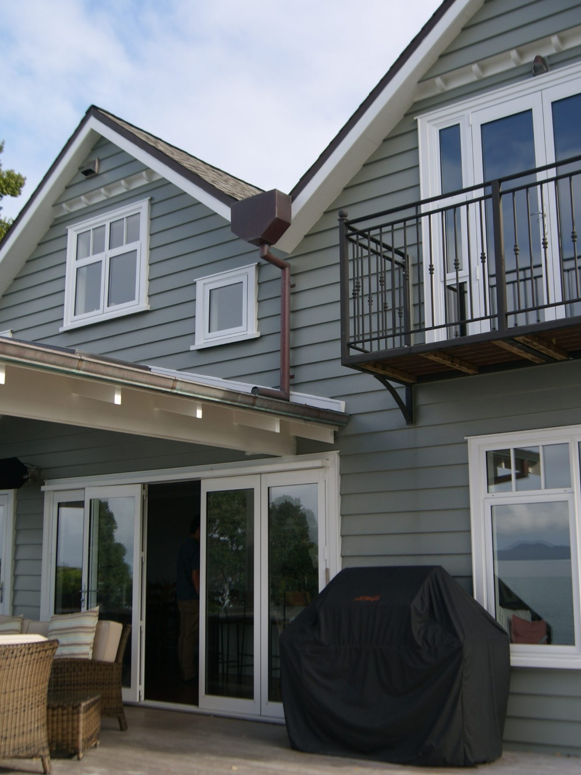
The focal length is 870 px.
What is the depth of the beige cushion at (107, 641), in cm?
682.8
